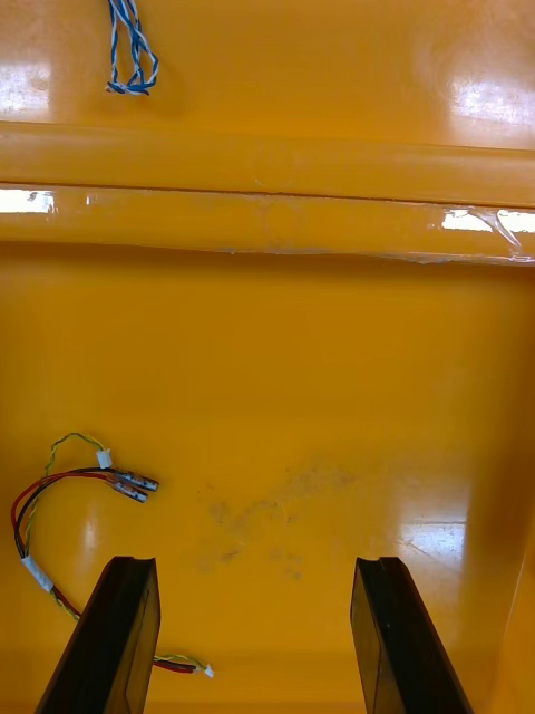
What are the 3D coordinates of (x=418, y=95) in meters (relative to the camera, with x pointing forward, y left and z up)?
(0.174, -0.064, 0.104)

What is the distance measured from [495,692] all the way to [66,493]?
27.8 cm

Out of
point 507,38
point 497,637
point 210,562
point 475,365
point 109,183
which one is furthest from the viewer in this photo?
point 497,637

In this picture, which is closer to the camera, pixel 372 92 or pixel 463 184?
pixel 463 184

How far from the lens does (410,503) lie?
22.7cm

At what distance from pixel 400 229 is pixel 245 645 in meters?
0.242

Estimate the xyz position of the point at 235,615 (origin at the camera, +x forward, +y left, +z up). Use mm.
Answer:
(244, 12, -144)

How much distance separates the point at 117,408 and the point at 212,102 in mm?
139

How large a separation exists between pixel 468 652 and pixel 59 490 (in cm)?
25.2

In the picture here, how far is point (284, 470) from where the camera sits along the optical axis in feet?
0.719

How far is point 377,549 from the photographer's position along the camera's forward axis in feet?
0.770

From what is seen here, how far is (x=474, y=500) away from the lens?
0.749ft

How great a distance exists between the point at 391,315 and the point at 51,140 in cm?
14.7

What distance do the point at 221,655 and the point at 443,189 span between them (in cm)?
26.5

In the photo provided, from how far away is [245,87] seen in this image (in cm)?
17.1

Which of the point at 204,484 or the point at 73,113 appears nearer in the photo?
the point at 73,113

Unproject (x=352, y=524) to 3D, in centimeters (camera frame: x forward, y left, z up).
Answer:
(22.9, -5.0, -8.8)

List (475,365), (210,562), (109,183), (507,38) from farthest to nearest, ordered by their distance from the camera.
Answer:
(210,562) → (475,365) → (507,38) → (109,183)

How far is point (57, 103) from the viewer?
0.561 feet

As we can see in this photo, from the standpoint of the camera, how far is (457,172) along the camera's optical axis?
0.122 metres

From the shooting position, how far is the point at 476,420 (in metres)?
0.215

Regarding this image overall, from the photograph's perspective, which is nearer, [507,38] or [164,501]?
[507,38]

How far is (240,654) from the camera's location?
0.827 feet
